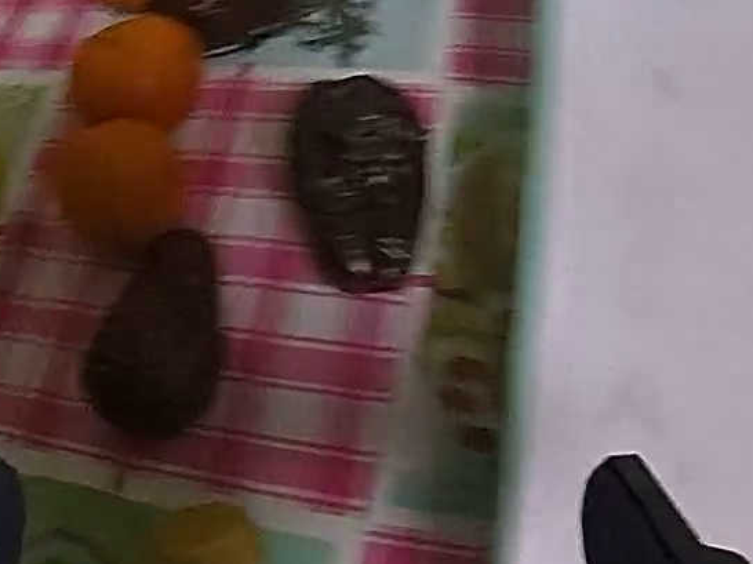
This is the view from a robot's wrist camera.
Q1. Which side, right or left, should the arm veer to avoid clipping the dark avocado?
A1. right

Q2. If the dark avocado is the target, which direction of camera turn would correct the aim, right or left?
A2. left

